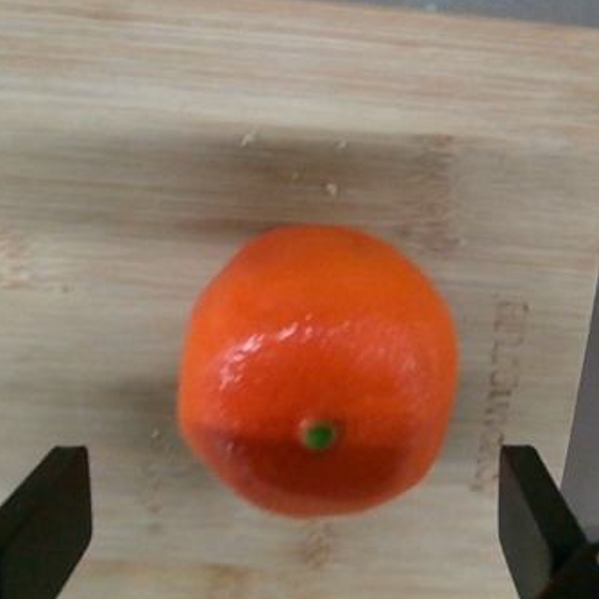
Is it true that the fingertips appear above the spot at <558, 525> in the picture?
yes
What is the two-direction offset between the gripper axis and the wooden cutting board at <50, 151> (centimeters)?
7.3 cm left and 7.3 cm up
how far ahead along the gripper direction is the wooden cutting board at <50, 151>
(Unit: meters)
about 0.041 m
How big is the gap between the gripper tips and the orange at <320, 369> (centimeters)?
about 2.5 cm
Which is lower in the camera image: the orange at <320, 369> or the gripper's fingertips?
the gripper's fingertips
